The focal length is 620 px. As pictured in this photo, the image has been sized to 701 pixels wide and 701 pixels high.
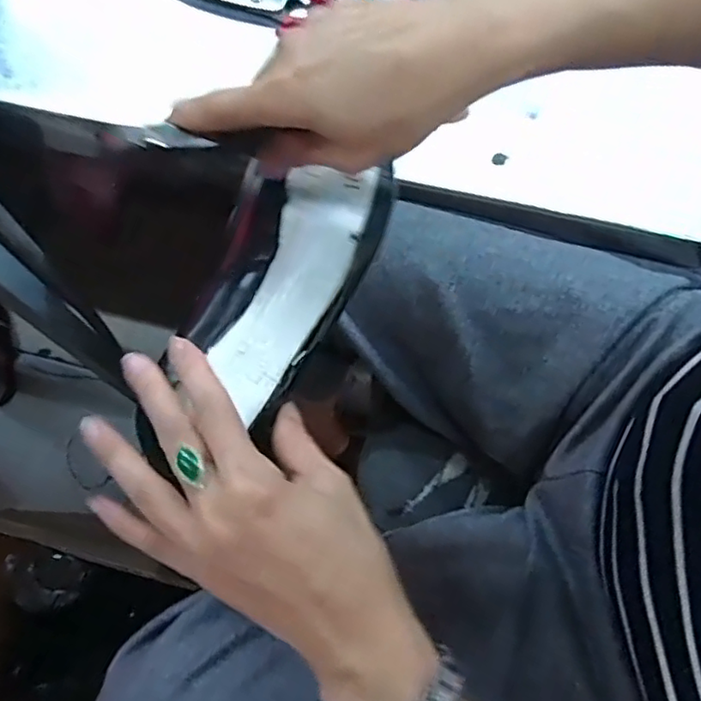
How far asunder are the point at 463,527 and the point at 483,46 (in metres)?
0.344

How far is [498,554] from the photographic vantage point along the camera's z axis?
43.7cm

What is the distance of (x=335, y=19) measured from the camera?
275mm

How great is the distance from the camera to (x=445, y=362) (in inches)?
18.73

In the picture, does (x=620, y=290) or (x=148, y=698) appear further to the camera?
(x=620, y=290)

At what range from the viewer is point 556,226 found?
49.2 cm

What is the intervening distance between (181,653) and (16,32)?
51.9 cm

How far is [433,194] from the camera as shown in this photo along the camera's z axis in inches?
19.30

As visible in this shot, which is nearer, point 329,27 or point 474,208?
point 329,27

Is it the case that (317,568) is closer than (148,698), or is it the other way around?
(317,568)

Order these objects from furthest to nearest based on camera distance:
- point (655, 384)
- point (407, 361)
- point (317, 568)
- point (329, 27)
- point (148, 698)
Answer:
point (407, 361) > point (655, 384) > point (148, 698) > point (329, 27) > point (317, 568)

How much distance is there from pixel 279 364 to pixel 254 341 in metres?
0.017

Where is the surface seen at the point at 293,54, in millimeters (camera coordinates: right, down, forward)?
(-26, -130, 272)

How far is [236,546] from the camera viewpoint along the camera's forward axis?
24.4cm

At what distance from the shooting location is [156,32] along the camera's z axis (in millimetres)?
521

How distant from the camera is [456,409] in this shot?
490 mm

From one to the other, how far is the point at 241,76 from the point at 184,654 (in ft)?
1.454

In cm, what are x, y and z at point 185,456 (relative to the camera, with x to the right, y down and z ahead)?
(-7.0, 4.5, 26.0)

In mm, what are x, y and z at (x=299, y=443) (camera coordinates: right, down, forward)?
(-25, 45, 302)

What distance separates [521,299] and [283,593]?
0.292m

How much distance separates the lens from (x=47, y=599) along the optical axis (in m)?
0.909

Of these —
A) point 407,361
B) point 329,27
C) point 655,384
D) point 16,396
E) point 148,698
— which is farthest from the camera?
point 16,396

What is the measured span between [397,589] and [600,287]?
0.972 feet
